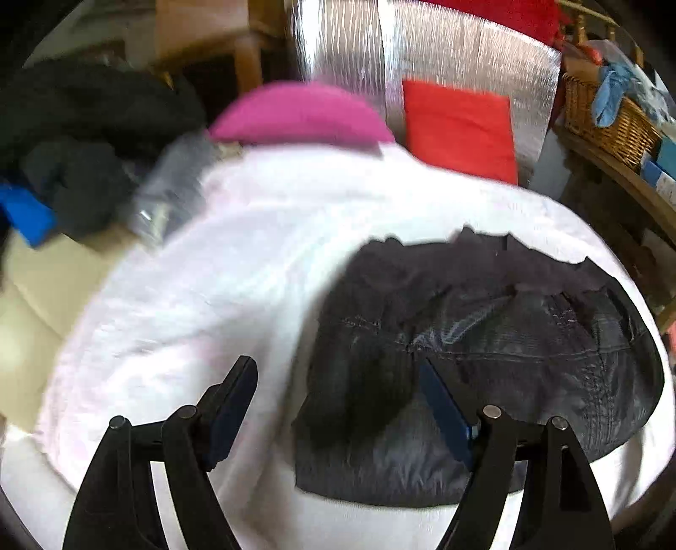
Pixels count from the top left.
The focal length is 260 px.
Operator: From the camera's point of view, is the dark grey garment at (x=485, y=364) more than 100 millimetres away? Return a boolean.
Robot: true
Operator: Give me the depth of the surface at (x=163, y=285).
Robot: The depth is 33.6 centimetres.
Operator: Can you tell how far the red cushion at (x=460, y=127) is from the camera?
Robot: 63.4 centimetres or so.
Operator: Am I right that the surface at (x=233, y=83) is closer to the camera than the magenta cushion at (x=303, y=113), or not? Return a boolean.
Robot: false
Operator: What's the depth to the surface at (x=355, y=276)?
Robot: 24.9 centimetres, roughly.
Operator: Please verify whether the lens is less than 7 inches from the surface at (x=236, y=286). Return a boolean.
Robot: false
